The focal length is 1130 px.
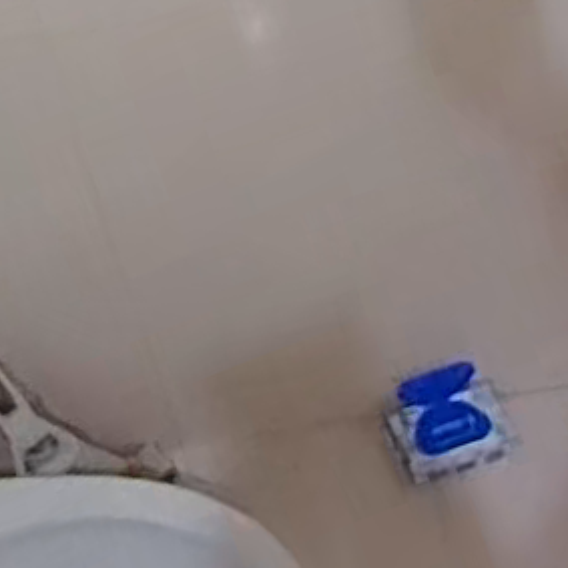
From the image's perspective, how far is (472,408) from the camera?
60.73 inches

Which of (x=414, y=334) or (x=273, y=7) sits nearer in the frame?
(x=273, y=7)

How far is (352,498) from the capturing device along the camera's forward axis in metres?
1.520

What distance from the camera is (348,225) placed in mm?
1433

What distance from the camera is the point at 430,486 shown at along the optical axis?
60.17 inches

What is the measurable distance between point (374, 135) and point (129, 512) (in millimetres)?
529

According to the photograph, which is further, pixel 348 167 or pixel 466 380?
pixel 466 380

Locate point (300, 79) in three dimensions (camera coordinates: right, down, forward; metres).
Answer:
(0.019, -0.245, 1.338)

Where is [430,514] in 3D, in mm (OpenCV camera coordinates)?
(192, 300, 1522)

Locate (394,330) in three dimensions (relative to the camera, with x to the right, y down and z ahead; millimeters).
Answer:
(146, 60, 1507)

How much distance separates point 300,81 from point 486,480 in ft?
1.951

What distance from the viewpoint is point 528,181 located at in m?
1.402

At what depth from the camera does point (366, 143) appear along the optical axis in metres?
1.379

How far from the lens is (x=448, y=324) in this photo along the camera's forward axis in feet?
4.960

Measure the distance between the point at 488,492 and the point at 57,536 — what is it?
22.50 inches

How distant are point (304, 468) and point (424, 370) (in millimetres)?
207

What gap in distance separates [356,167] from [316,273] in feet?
0.502

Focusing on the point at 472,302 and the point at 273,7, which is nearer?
the point at 273,7

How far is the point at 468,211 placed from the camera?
142.5 cm

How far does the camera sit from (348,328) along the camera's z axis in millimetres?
1502

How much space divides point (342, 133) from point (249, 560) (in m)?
0.508
